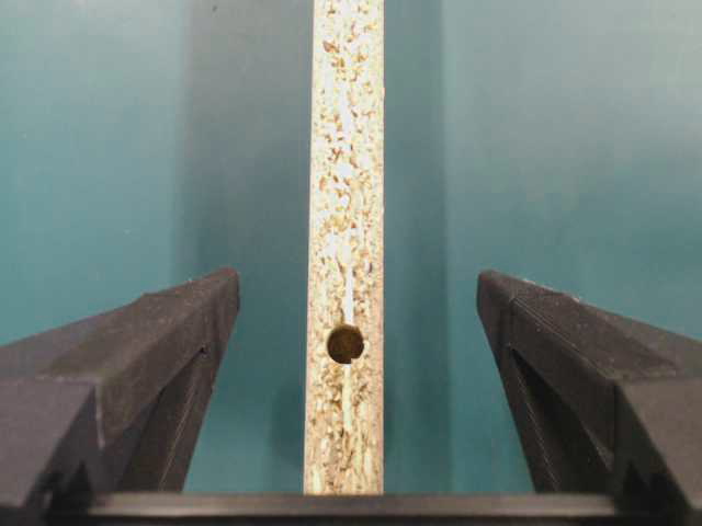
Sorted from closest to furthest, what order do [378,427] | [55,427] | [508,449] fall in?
[55,427]
[378,427]
[508,449]

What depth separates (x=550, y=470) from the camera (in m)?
0.124

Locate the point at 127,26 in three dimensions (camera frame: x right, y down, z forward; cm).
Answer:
(-6.3, -7.0, 20.8)

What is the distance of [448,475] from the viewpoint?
0.188 metres

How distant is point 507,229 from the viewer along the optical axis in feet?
0.651

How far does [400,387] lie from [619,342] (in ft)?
0.295

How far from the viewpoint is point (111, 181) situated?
7.90 inches

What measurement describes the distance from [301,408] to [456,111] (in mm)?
96

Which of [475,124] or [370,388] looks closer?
[370,388]

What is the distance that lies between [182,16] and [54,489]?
0.160 m

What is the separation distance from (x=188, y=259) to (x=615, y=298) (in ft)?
0.396

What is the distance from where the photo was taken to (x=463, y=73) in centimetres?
20.6

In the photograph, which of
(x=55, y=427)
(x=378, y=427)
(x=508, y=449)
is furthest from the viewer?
(x=508, y=449)

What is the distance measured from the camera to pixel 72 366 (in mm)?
98

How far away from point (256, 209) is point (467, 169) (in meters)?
0.062

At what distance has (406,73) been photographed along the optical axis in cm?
20.6

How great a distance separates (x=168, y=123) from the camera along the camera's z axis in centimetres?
20.4

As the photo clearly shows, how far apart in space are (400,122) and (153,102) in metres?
0.073

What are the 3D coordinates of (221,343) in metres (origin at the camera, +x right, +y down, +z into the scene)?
(-0.026, 0.019, 0.153)

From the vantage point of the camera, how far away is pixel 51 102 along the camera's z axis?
0.205 m

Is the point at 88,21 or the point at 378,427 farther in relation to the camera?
the point at 88,21

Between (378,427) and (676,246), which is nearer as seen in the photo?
(378,427)

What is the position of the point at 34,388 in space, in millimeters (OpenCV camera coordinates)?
(-40, 17, 92)
